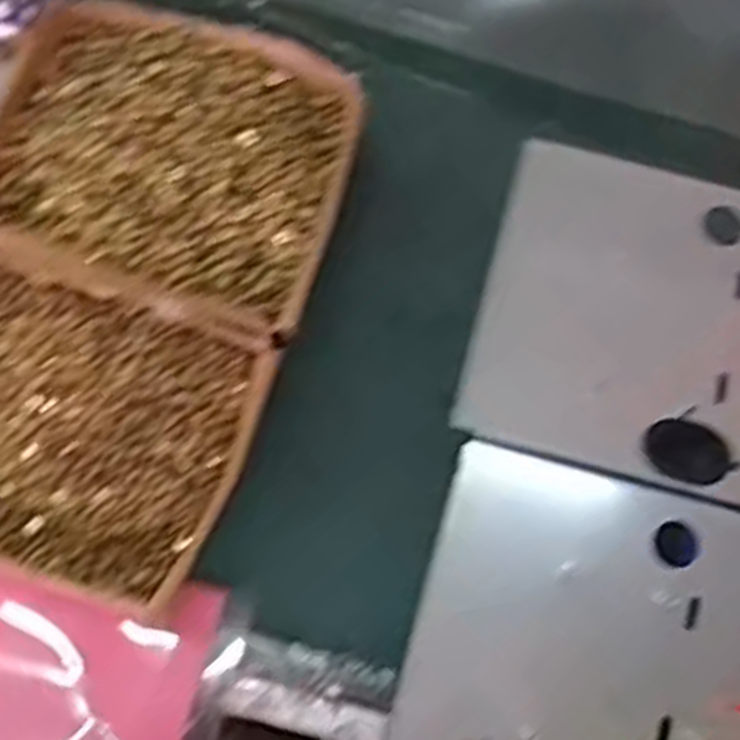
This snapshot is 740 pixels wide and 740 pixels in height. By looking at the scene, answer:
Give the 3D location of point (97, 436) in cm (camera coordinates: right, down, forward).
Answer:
(-15.5, 3.9, 61.9)

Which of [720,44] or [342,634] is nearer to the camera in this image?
[342,634]

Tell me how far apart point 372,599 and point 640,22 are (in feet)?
2.463

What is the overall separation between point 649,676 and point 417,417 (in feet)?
0.681

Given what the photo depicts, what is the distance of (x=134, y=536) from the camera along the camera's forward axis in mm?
610

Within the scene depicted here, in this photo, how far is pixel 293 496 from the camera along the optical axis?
64.3 cm

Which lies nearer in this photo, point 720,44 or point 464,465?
point 464,465

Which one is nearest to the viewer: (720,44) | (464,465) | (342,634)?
(464,465)

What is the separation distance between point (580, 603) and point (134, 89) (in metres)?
0.425

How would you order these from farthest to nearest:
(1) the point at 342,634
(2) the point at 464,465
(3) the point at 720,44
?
(3) the point at 720,44 > (1) the point at 342,634 > (2) the point at 464,465

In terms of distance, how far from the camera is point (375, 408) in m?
0.657

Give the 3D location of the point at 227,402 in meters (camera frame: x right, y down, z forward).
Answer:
(-0.085, 0.020, 0.646)

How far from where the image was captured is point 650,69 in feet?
3.825

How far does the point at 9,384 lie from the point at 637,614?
1.241ft

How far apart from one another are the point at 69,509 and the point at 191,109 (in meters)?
0.268

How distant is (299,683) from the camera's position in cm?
61.4

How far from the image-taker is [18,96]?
0.715 m

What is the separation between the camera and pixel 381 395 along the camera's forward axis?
2.155 ft

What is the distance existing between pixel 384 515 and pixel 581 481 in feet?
0.471

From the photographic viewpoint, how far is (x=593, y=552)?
0.545 metres

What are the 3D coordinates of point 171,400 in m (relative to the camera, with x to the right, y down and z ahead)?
(-0.117, 0.020, 0.642)

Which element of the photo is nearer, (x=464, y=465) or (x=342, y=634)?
(x=464, y=465)

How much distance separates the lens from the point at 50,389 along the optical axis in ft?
2.088
